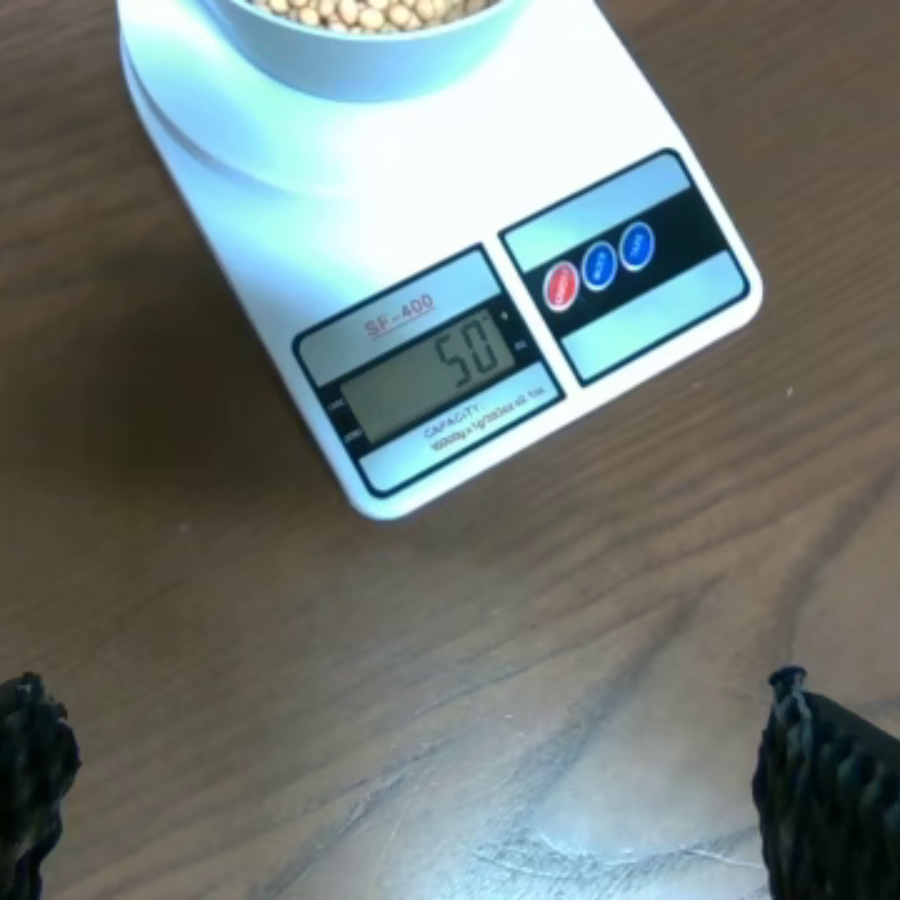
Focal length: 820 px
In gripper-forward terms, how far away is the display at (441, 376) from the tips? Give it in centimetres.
16.1
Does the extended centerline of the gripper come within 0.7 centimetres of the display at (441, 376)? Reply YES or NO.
NO
